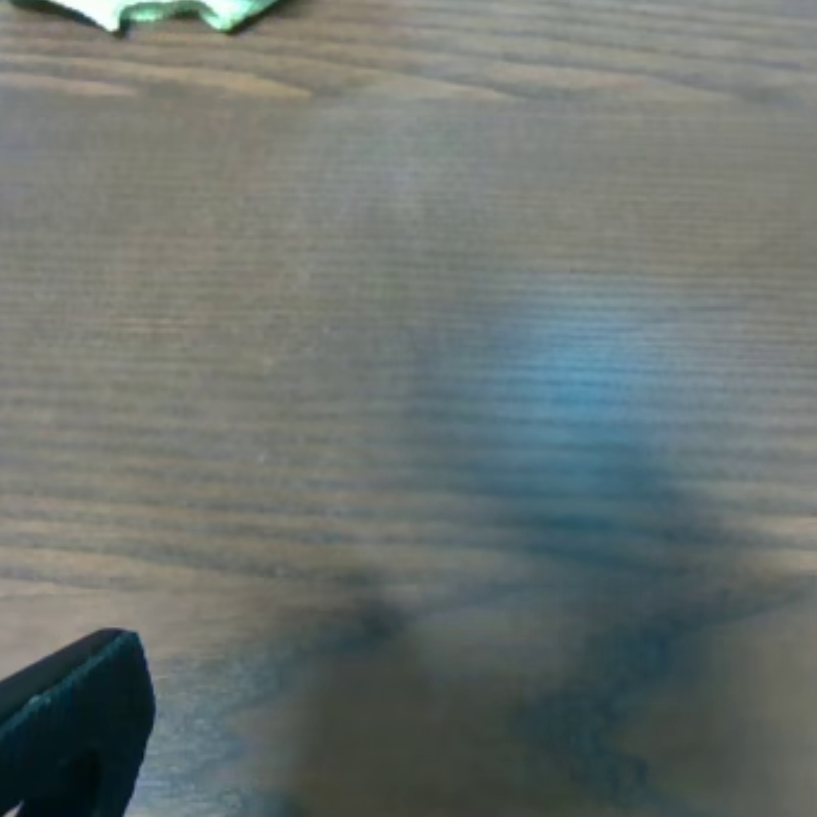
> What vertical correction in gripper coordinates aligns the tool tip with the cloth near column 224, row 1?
7.8 centimeters up.
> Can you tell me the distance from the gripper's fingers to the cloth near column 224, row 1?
27.7 centimeters.
